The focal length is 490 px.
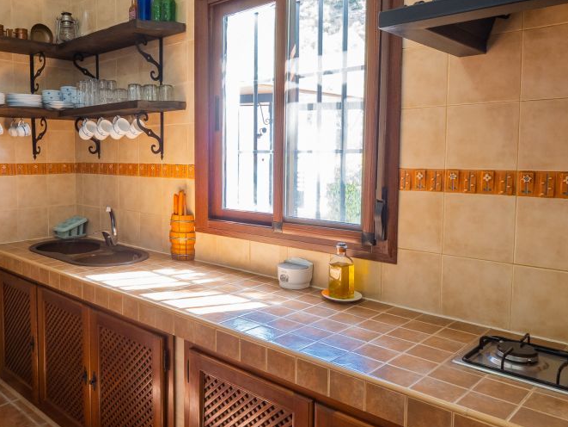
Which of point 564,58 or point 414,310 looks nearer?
point 564,58

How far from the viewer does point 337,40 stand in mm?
2066

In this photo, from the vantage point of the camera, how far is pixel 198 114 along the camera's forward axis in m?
2.46

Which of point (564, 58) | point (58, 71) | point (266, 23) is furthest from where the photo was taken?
point (58, 71)

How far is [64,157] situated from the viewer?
10.4 ft

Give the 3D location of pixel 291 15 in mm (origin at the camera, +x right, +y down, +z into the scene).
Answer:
(24, -881, 2169)

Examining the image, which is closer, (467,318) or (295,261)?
(467,318)

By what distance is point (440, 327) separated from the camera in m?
1.73

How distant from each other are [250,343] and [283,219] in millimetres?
778

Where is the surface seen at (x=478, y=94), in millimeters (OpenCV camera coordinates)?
(610, -390, 1679)

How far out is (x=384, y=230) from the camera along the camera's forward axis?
6.24 ft

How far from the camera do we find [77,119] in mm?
2920

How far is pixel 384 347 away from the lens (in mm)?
1550

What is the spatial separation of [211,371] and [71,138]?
2.17 metres

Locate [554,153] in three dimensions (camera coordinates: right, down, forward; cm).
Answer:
(78, -18, 158)

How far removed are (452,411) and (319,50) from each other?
147 centimetres

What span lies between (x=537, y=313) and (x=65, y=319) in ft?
6.57

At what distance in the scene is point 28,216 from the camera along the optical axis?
304cm

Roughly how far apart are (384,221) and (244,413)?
84cm

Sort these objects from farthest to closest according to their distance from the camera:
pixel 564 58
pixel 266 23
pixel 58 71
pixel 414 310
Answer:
1. pixel 58 71
2. pixel 266 23
3. pixel 414 310
4. pixel 564 58

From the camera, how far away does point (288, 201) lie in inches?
89.6

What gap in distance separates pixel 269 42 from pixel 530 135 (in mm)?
1219

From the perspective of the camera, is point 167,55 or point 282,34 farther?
point 167,55
